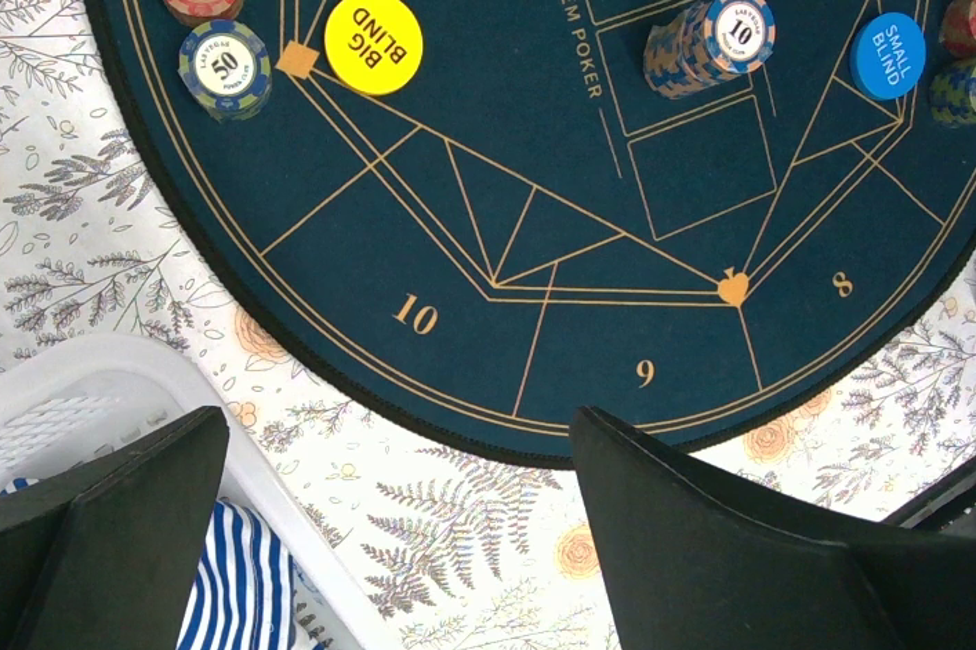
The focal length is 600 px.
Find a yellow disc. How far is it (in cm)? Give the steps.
Location: (372, 46)
Edge pixels: (325, 48), (423, 48)
Apparent size = 423 - 325 = 98 px
Physical size ≈ 5.0 cm
Distance from the camera = focal length · physical size / apparent size = 600 · 5.0 / 98 = 30.6 cm
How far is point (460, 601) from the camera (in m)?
0.361
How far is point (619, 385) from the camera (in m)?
0.358
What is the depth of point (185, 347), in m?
0.312
